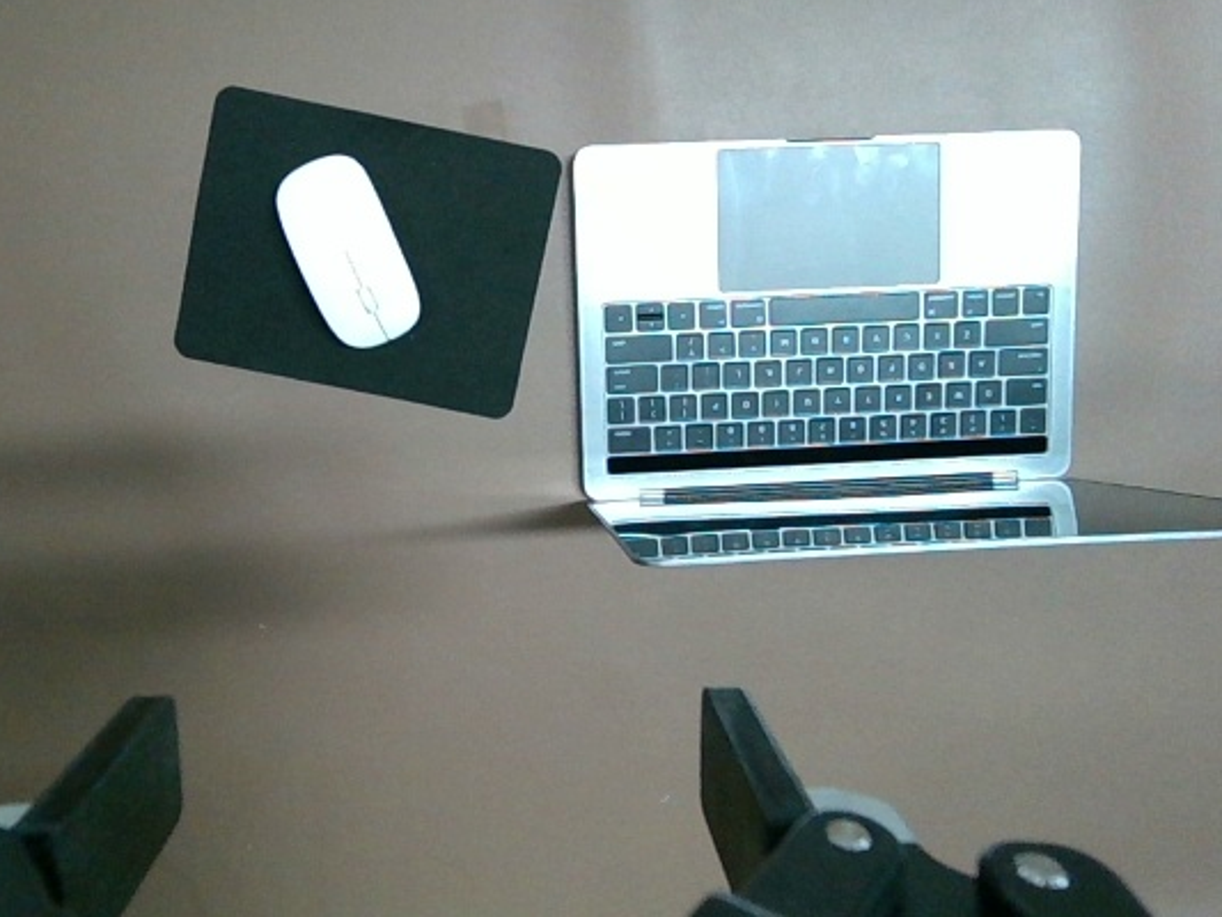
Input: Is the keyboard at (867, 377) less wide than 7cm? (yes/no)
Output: no
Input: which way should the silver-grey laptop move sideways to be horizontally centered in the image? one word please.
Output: left
